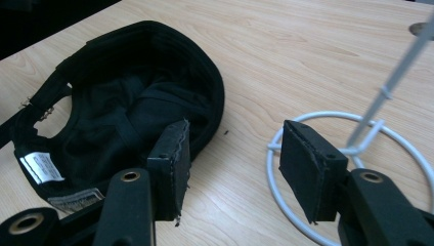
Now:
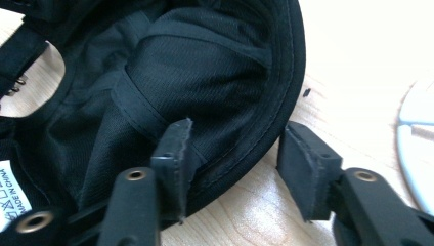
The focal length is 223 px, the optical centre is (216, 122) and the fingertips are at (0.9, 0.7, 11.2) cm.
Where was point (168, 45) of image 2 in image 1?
[152, 103]
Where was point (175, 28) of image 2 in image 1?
[156, 94]
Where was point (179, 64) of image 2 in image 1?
[157, 113]
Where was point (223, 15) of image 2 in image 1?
[185, 89]
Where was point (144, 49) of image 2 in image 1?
[138, 104]
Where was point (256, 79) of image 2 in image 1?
[201, 125]
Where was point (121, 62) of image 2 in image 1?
[120, 107]
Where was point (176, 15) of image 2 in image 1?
[158, 87]
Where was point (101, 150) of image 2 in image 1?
[104, 162]
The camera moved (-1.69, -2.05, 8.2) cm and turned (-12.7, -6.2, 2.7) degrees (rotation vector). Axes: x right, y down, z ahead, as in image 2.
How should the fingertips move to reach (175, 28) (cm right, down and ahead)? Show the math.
Match in image 1: (156, 94)
Lens distortion: small, but the point shifts too little to triangulate reliably
Estimated depth ~ 11.3 cm
Right of the camera = (x - centre x) * depth / focal length = (175 - 216) * 11.3 / 223 = -2.1 cm
Down from the camera = (y - centre y) * depth / focal length = (28 - 122) * 11.3 / 223 = -4.8 cm
Offset = (right, down, depth) - fingertips = (-2.1, -4.8, 11.3) - (0.9, 0.7, 11.2) = (-3.0, -5.5, 0.1) cm
Between the fingers? no
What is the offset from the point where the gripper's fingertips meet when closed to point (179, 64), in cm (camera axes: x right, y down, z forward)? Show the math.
Match in image 1: (157, 113)
Lens distortion: small
Without the rotation = (157, 113) rotated by (12.7, 6.2, -2.7) degrees = (179, 65)
Parallax in y = 65 - 64 = 1 px, too small to triangulate
Estimated depth ~ 10.1 cm
Right of the camera = (x - centre x) * depth / focal length = (179 - 216) * 10.1 / 223 = -1.7 cm
Down from the camera = (y - centre y) * depth / focal length = (64 - 122) * 10.1 / 223 = -2.6 cm
Offset = (right, down, depth) - fingertips = (-1.7, -2.6, 10.1) - (0.9, 0.7, 11.2) = (-2.6, -3.3, -1.1) cm
Between the fingers? no
